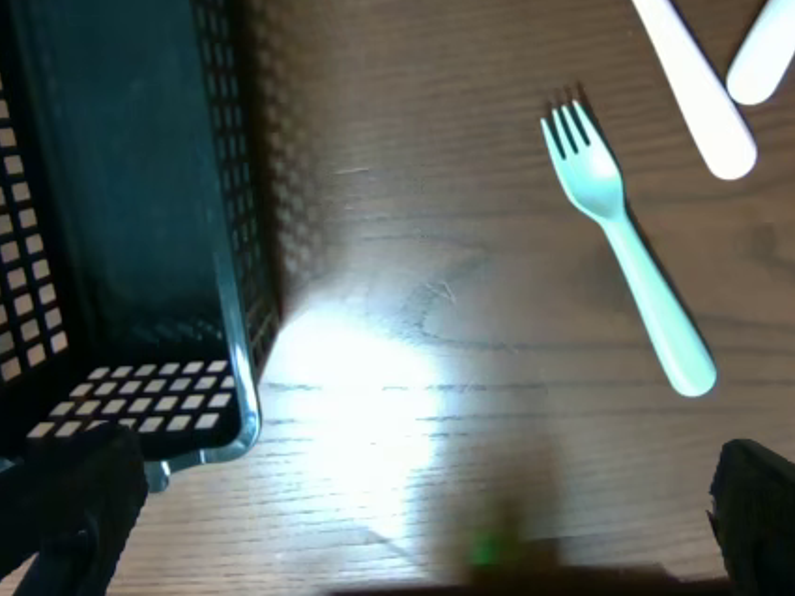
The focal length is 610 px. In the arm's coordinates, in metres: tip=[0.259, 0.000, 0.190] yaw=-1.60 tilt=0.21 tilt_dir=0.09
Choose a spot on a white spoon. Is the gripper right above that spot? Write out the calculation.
White spoon: pixel (700, 107)
Going straight down, the gripper lands at: (436, 238)
Offset right in the picture ~ 0.117 m
Offset up in the picture ~ 0.061 m
Picture right, in the arm's axes = (cos(yaw), sin(yaw)) = (cos(-1.60), sin(-1.60)) = (-0.029, -1.000)
Picture up, in the arm's axes = (-sin(yaw), cos(yaw)) = (1.000, -0.029)
Move = offset right * picture right + offset up * picture up = 0.117 * (-0.029, -1.000) + 0.061 * (1.000, -0.029) = (0.058, -0.119) m
Target = tip + move = (0.259, 0.000) + (0.058, -0.119) = (0.317, -0.119) m
Distance to move = sqrt(0.058**2 + (-0.119)**2) = 0.132 m
Lined up (within 0.02 m)? 0.132 >= 0.02, so no
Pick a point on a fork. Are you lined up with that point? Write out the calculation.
Fork: pixel (584, 163)
Going straight down, the gripper lands at: (436, 238)
Offset right in the picture ~ 0.068 m
Offset up in the picture ~ 0.037 m
Picture right, in the arm's axes = (cos(yaw), sin(yaw)) = (cos(-1.60), sin(-1.60)) = (-0.029, -1.000)
Picture up, in the arm's axes = (-sin(yaw), cos(yaw)) = (1.000, -0.029)
Move = offset right * picture right + offset up * picture up = 0.068 * (-0.029, -1.000) + 0.037 * (1.000, -0.029) = (0.035, -0.069) m
Target = tip + move = (0.259, 0.000) + (0.035, -0.069) = (0.294, -0.069) m
Distance to move = sqrt(0.035**2 + (-0.069)**2) = 0.077 m
Lined up (within 0.02 m)? 0.077 >= 0.02, so no
